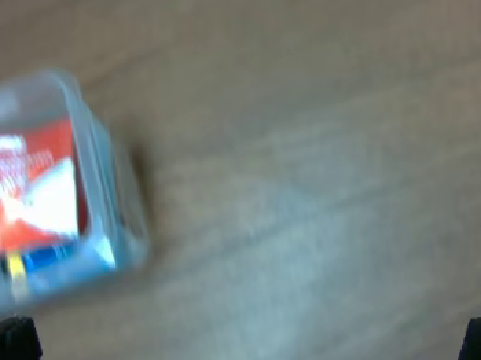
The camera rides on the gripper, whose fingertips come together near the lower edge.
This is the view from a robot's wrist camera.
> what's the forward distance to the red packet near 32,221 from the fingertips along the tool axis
19.0 cm.
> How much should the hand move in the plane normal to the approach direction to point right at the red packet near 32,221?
14.4 cm left, then 7.9 cm down.
